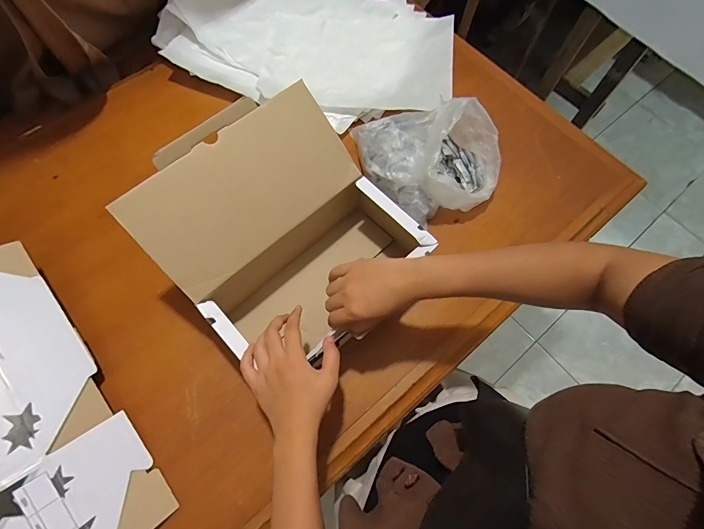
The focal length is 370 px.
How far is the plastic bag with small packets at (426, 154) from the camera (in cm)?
58.9
